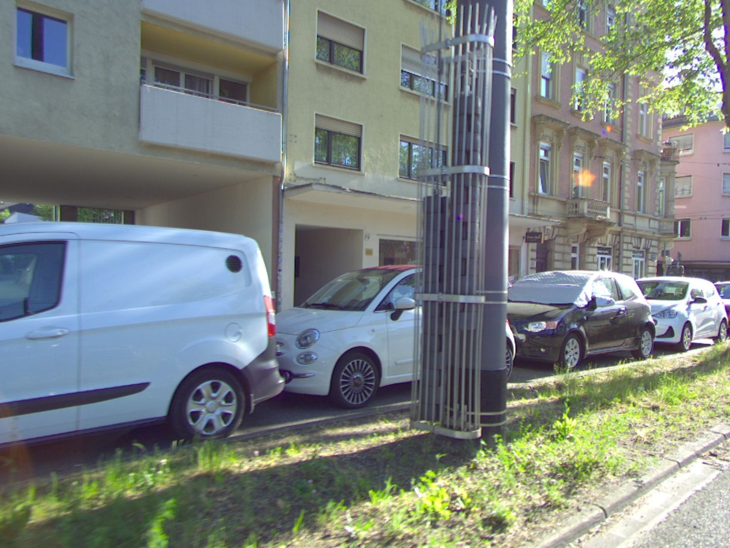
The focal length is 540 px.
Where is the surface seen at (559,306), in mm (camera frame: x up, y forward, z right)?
(-469, 8218, 2900)

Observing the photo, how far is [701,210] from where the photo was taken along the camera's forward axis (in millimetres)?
40712

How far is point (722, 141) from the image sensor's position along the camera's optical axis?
40059 mm

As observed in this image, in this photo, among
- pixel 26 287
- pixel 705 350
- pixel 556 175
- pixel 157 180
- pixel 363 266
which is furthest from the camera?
pixel 556 175

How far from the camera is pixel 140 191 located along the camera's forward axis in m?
18.4

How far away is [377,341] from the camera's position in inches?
225

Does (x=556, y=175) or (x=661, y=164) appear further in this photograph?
(x=661, y=164)

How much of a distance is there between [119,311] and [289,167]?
36.2 feet

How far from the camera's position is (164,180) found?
16.0 m

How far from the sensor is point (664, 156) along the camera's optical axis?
2972 centimetres

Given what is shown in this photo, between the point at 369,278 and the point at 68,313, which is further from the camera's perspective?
the point at 369,278

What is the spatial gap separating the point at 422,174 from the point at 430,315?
1.04 m

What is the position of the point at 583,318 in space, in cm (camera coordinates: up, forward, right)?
(-64, 825, 327)

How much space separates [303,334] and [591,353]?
6.09 m

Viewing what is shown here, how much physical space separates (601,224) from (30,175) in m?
22.4

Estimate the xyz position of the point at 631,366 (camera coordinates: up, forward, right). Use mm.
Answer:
(-1306, 8090, 3888)

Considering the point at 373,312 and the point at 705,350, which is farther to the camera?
the point at 705,350

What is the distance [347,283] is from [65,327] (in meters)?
3.30

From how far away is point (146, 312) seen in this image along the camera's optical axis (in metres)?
3.94

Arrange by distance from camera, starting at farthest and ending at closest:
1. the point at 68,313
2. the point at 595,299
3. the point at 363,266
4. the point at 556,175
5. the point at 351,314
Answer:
the point at 556,175, the point at 595,299, the point at 363,266, the point at 351,314, the point at 68,313

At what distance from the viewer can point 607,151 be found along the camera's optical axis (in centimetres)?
2559

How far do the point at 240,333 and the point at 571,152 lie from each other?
22.5 m

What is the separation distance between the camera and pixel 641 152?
90.8ft
